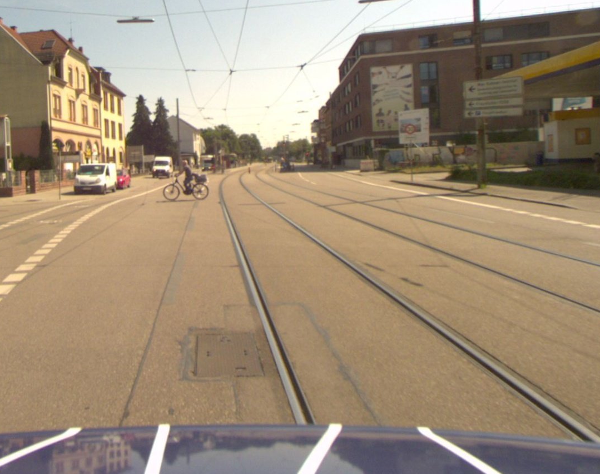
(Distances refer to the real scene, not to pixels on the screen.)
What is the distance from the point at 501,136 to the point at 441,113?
6968 millimetres

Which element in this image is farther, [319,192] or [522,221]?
[319,192]

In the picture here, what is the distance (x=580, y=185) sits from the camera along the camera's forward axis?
21038mm

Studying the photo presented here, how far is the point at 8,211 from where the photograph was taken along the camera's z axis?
1794 centimetres

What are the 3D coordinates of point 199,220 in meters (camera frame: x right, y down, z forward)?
(-3.00, -0.47, 14.73)

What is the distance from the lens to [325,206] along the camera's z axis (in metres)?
18.1

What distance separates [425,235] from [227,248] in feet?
13.4

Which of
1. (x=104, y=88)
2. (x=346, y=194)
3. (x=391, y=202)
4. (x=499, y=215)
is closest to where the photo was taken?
(x=499, y=215)

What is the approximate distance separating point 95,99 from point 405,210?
44646mm

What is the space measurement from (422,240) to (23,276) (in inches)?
293

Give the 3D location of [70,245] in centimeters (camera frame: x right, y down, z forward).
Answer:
(-479, 23, 991)

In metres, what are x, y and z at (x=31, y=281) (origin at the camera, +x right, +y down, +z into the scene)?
(-3.89, 0.70, 6.79)

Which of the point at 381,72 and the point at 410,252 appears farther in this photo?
the point at 381,72

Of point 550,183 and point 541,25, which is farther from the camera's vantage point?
point 541,25

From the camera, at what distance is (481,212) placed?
1625cm

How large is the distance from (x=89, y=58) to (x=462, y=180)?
3732cm

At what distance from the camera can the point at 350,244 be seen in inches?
410

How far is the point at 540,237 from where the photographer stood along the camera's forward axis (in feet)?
37.1

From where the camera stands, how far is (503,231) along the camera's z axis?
11865 mm

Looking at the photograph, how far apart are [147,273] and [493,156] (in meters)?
42.5

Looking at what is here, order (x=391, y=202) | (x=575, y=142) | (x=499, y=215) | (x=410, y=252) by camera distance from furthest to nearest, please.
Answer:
(x=575, y=142)
(x=391, y=202)
(x=499, y=215)
(x=410, y=252)

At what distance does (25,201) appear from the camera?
74.8 feet

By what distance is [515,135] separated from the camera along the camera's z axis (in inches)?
2710
